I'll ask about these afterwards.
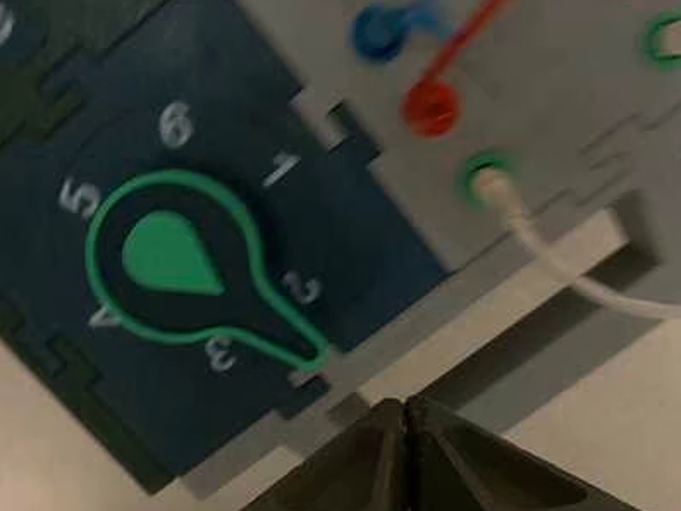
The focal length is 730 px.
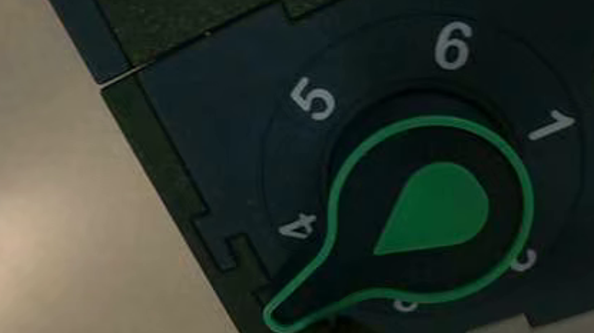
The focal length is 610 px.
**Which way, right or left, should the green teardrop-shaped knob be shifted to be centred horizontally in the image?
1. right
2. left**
2

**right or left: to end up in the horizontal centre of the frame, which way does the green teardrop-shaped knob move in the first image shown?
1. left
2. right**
2

